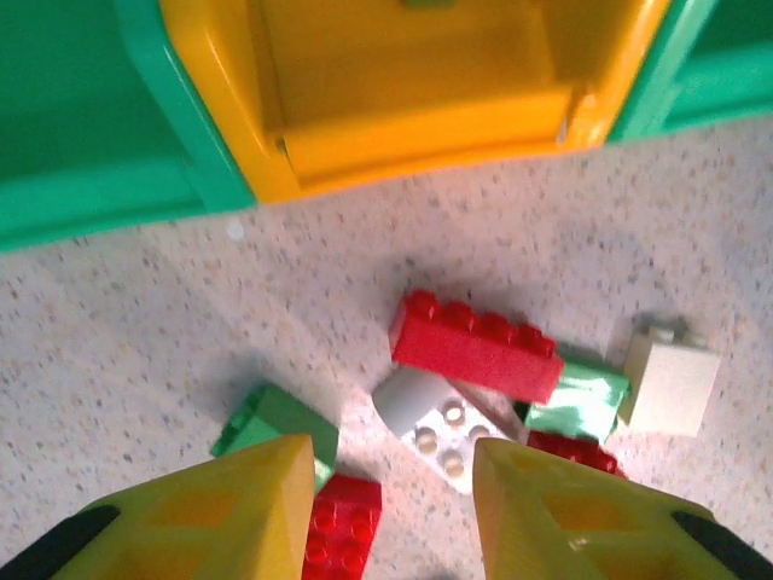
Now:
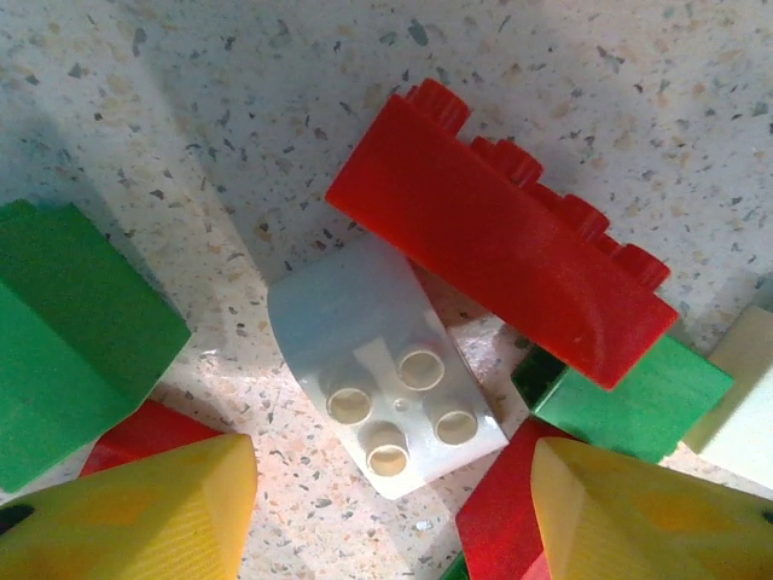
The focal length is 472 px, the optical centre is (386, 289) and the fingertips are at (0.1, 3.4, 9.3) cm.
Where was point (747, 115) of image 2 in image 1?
[585, 244]
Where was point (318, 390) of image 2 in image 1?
[410, 443]
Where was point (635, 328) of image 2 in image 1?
[545, 374]
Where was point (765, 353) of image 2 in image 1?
[643, 359]
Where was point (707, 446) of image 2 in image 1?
[630, 420]
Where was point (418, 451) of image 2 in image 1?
[469, 460]
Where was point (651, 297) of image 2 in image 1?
[546, 358]
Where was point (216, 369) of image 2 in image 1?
[355, 444]
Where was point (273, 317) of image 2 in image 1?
[377, 410]
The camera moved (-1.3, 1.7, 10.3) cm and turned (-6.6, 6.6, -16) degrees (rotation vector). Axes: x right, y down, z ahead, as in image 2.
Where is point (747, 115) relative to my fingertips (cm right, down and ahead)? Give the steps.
Same point in image 1: (585, 244)
Lens distortion: small
With the camera's turn undone = (585, 244) rotated by (6.6, -6.6, 16) degrees = (538, 240)
Shift in x = 538 - 747 = -209 px
Pixels from centre = 538 - 386 = 152 px
Depth = (focal length * move right - pixels from centre * move ahead) / shift = (472 * (-1.3) - 152 * 10.3) / (-209) = (-613.6 - 1565.6) / (-209) = -2179.2 / (-209) = 10.4 cm
Right of the camera ~ 8.1 cm
Down from the camera ~ -3.9 cm
Offset = (right, down, depth) - fingertips = (8.1, -3.9, 10.4) - (0.1, 3.4, 9.3) = (8.0, -7.3, 1.1) cm
If I closed now, would that point be between the fingertips? no
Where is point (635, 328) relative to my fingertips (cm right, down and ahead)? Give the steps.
Same point in image 1: (545, 374)
Lens distortion: small
With the camera's turn undone = (545, 374) rotated by (6.6, -6.6, 16) degrees = (464, 349)
Shift in x = 464 - 635 = -171 px
Pixels from centre = 464 - 386 = 78 px
Depth = (focal length * move right - pixels from centre * move ahead) / shift = (472 * (-1.3) - 78 * 10.3) / (-171) = (-613.6 - 803.4) / (-171) = -1417 / (-171) = 8.3 cm
Right of the camera = (x - centre x) * depth / focal length = (635 - 386) * 8.3 / 472 = 4.4 cm
Down from the camera = (y - centre y) * depth / focal length = (328 - 289) * 8.3 / 472 = 0.7 cm
Offset = (right, down, depth) - fingertips = (4.4, 0.7, 8.3) - (0.1, 3.4, 9.3) = (4.3, -2.7, -1.0) cm
If I closed now, would that point be between the fingertips? no
